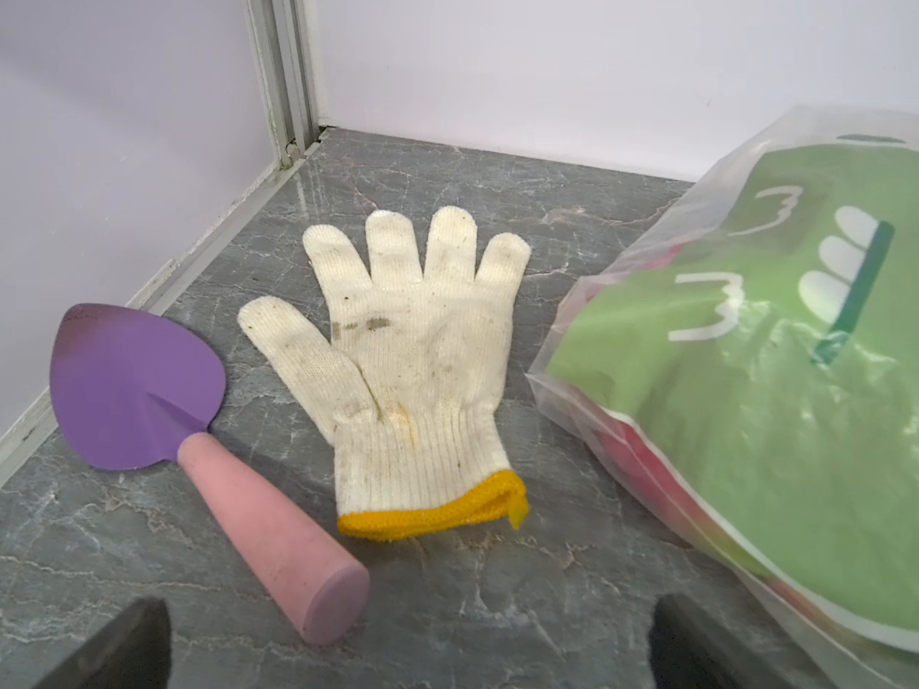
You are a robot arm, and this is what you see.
Side of the purple trowel at (145, 399) with respect to the end effector: left or right?
(A) left
(B) right
-> A
Along the line the hand is pointing, how far ahead of the fingertips does the purple trowel at (145, 399) lie?
(A) 3 inches
(B) 5 inches
-> B
